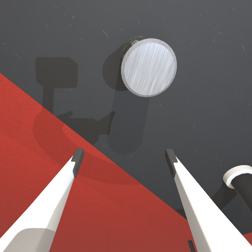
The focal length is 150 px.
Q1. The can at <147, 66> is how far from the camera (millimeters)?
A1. ~168 millimeters

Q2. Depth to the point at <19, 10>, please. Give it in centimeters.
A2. ~23.4 centimeters

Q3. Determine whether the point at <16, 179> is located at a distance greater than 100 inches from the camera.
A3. no

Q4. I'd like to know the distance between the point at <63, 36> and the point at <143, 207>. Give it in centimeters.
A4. ~181.1 centimeters

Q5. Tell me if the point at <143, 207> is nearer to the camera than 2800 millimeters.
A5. yes

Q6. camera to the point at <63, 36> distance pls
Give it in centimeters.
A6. ~25.4 centimeters

